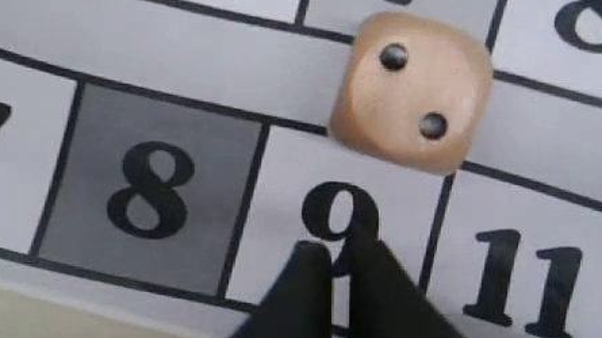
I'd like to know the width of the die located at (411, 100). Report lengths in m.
about 0.028 m
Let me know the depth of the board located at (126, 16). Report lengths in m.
about 0.161 m
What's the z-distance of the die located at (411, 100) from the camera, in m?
about 0.131 m
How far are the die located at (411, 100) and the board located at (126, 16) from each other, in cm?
about 7.4 cm
